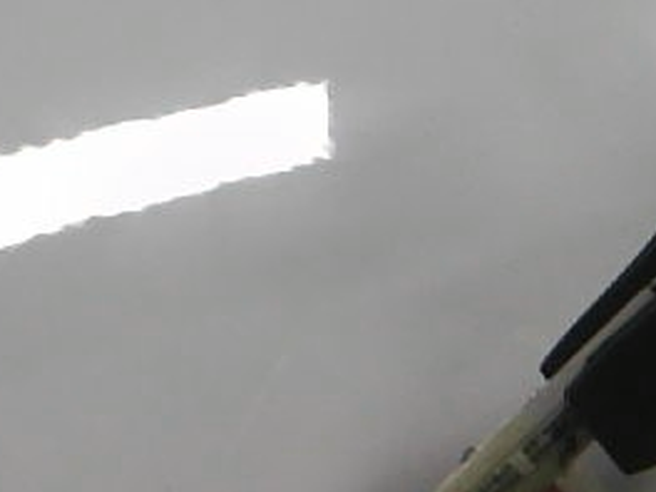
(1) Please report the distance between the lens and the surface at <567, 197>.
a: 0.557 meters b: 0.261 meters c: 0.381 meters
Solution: c: 0.381 meters
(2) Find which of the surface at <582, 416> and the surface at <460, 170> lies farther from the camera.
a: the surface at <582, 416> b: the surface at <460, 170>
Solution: b: the surface at <460, 170>
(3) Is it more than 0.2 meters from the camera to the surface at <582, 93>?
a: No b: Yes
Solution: b: Yes
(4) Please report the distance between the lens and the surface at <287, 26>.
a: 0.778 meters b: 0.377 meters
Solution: b: 0.377 meters
